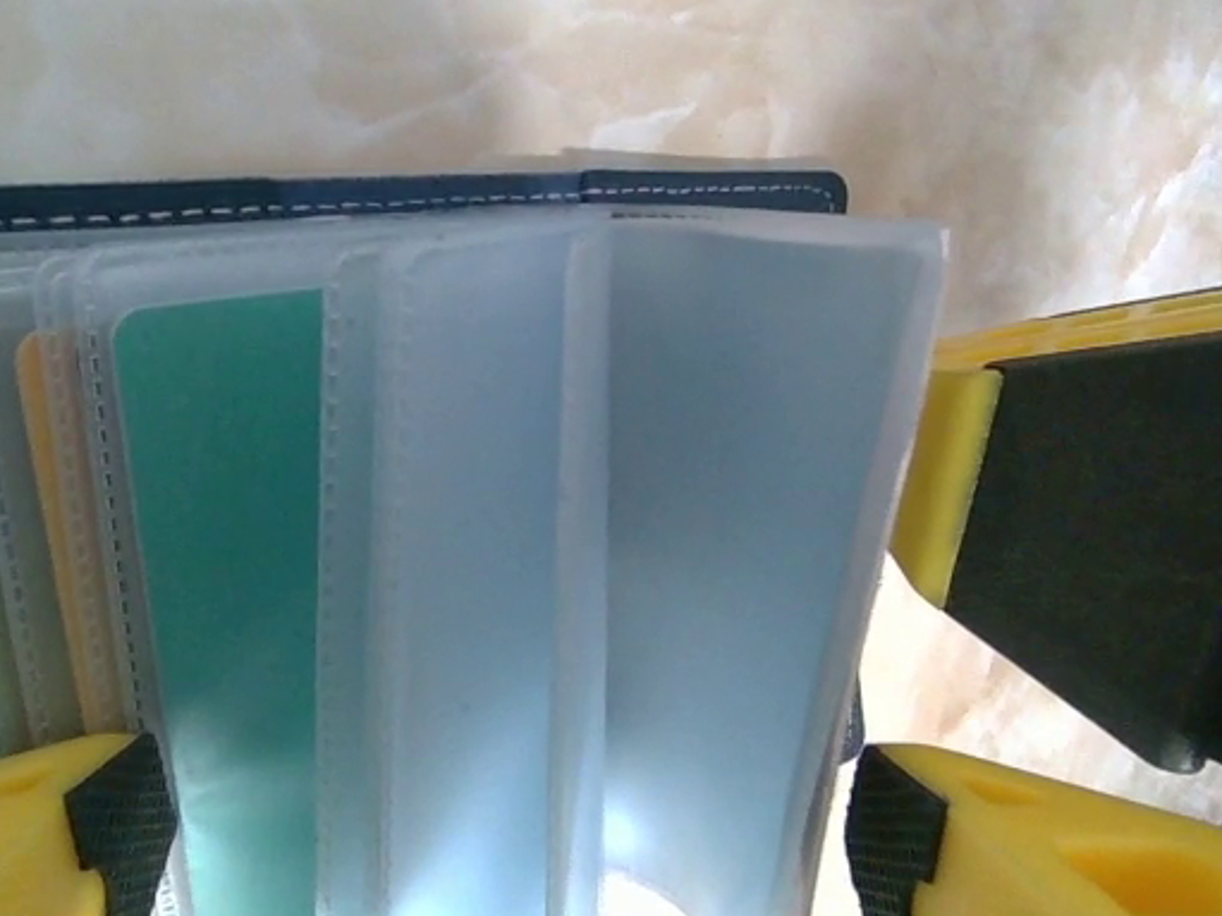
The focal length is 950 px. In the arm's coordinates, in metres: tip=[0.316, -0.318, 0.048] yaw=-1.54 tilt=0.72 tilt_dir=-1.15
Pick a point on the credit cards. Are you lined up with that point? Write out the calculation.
Credit cards: pixel (230, 577)
Spot straight below the gripper: (457, 749)
Offset right in the picture ~ -0.021 m
Offset up in the picture ~ 0.023 m
Picture right, in the arm's axes = (cos(yaw), sin(yaw)) = (cos(-1.54), sin(-1.54)) = (0.031, -1.000)
Picture up, in the arm's axes = (-sin(yaw), cos(yaw)) = (1.000, 0.031)
Move = offset right * picture right + offset up * picture up = -0.021 * (0.031, -1.000) + 0.023 * (1.000, 0.031) = (0.022, 0.022) m
Goal = tip + move = (0.316, -0.318) + (0.022, 0.022) = (0.338, -0.296) m
Length of the move = sqrt(0.022**2 + 0.022**2) = 0.031 m
Lined up (within 0.02 m)? 0.031 >= 0.02, so no
